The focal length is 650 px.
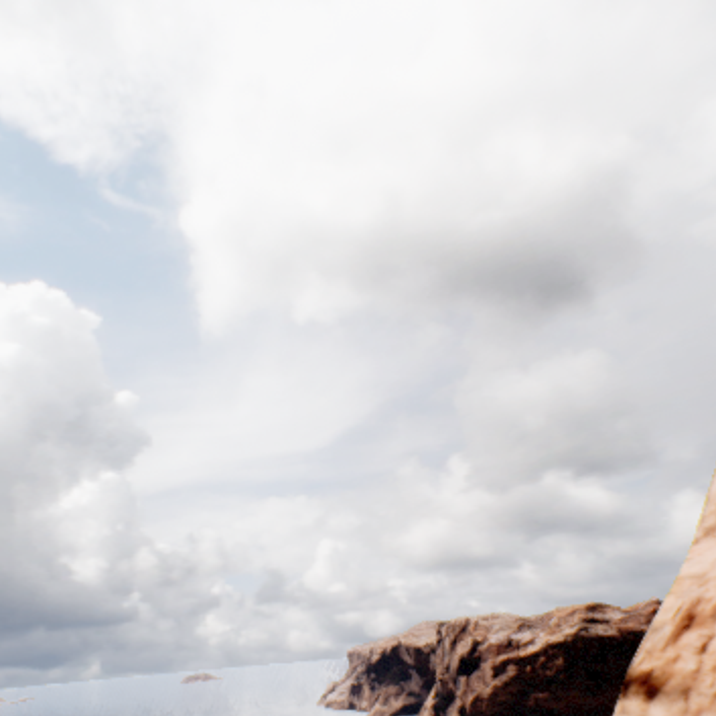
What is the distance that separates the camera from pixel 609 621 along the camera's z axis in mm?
78794

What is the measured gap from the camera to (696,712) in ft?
110

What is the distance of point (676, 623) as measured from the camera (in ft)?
121

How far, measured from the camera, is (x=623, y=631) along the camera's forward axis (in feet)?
249

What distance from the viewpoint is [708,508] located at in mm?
41423
